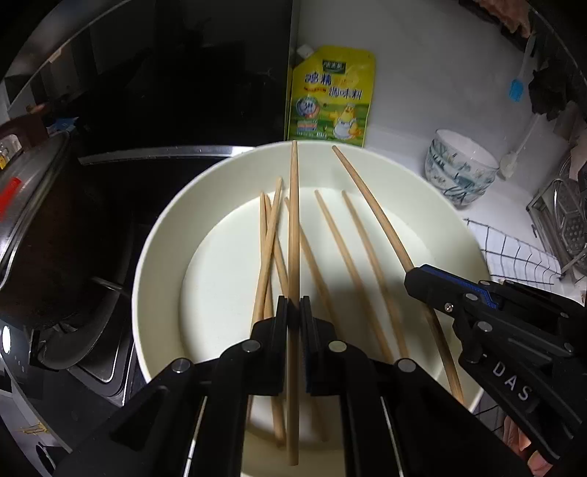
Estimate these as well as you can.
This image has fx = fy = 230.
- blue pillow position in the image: Not in the image
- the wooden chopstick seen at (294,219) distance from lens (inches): 6.3
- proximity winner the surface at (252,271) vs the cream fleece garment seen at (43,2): Not in this picture
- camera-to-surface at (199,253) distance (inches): 7.9
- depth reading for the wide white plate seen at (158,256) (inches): 5.9
